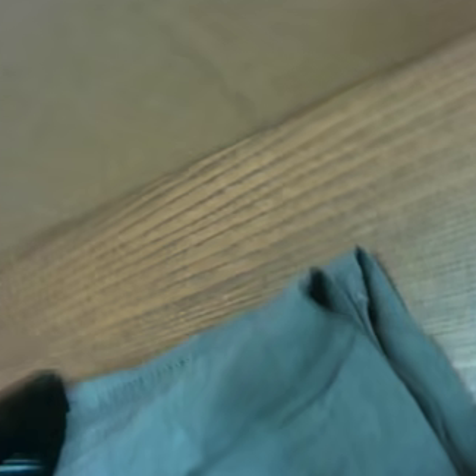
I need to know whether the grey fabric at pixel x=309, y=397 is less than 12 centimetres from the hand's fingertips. yes
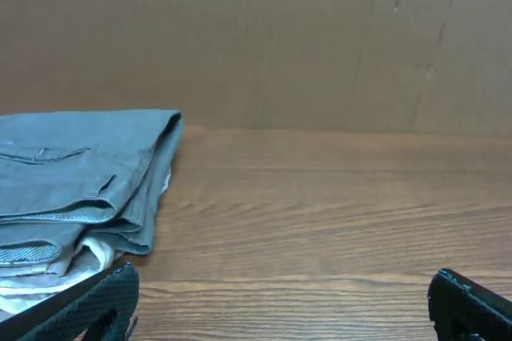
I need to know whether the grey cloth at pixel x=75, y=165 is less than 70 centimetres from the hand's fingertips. yes
